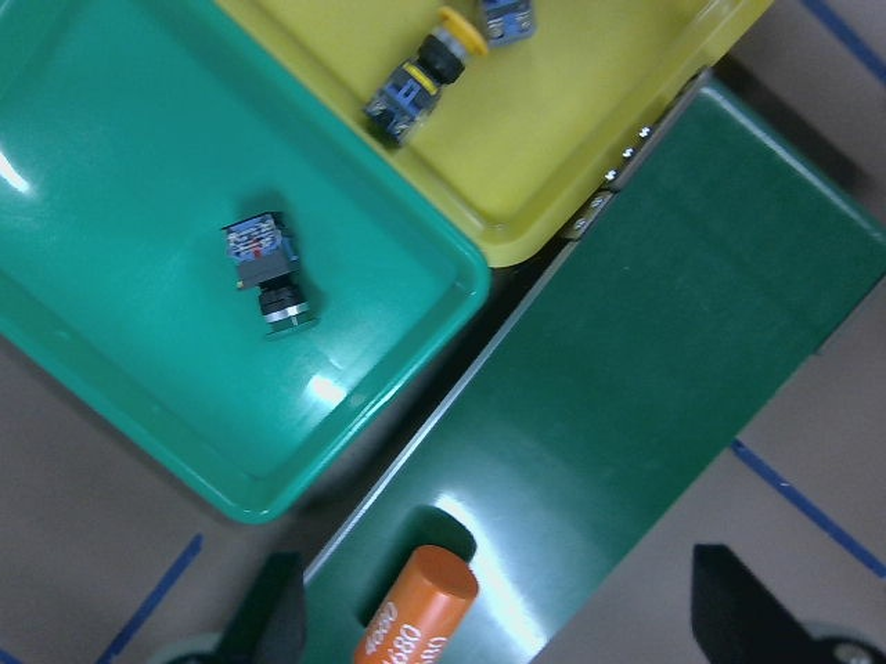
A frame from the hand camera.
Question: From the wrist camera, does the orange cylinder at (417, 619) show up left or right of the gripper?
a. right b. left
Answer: b. left

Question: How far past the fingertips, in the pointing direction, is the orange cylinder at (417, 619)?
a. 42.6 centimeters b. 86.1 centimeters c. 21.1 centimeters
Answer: c. 21.1 centimeters

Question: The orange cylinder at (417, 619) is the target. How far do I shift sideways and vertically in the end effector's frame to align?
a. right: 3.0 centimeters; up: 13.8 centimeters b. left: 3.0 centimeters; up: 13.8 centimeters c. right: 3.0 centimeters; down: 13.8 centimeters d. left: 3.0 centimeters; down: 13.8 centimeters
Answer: d. left: 3.0 centimeters; down: 13.8 centimeters

